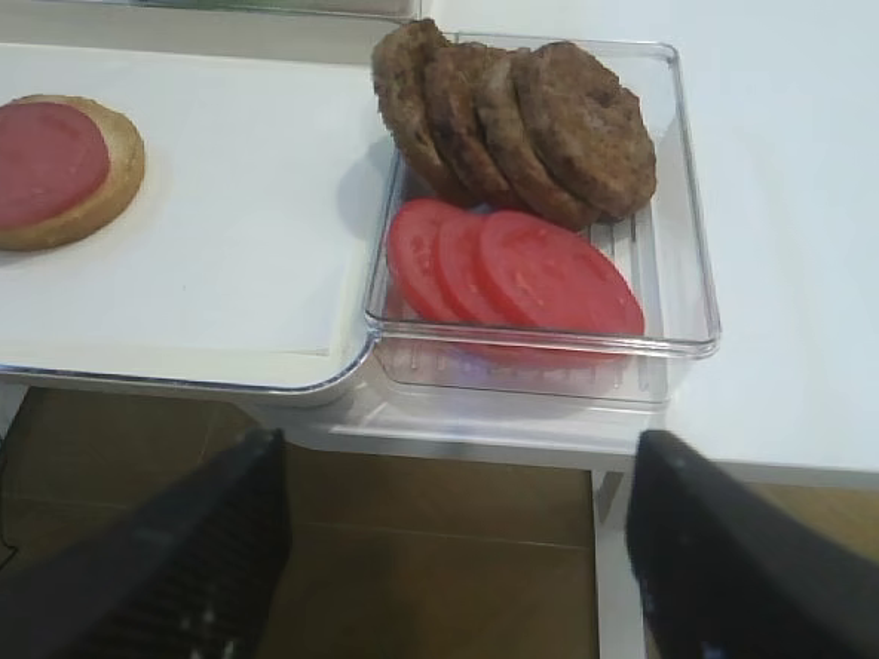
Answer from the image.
- I need the offset from my fingertips to the patty @ column 585, row 126 along my own left/right, up/down and forward/back axes. I need it in cm. Return JSON. Use signs: + is right and down and forward.
- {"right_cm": 5.9, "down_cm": -3.3, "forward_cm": 24.5}
- Need to know: does aligning with the tray @ column 658, row 248 require a leftward move of the jaws? Return JSON.
- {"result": false}
- Along the approach direction, how far is the tray @ column 658, row 248 past the fingertips? I need it in cm. Return JSON.
- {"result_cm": 24.2}
